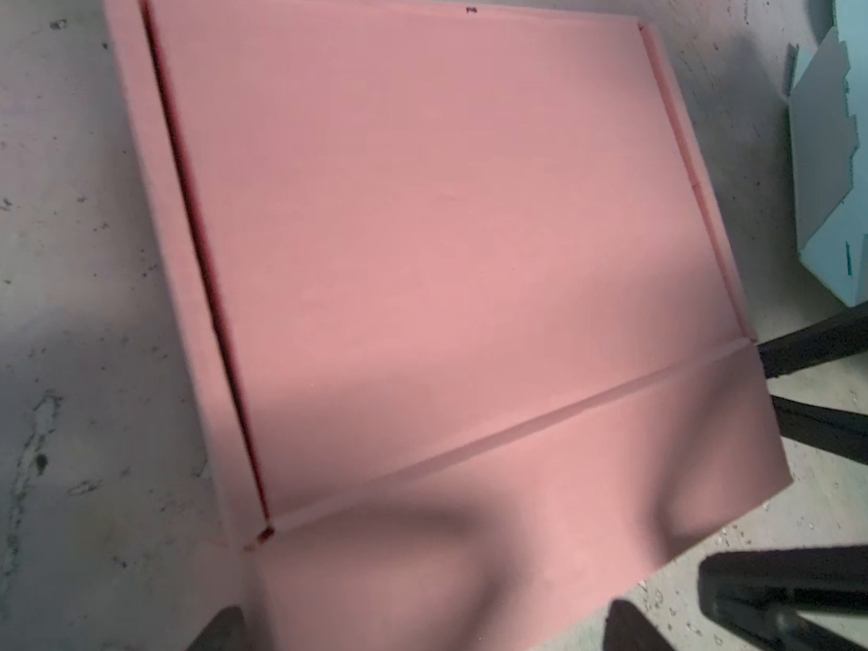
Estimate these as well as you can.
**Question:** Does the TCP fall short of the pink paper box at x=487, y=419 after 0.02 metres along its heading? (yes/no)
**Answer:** yes

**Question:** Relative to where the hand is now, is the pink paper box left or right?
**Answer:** right

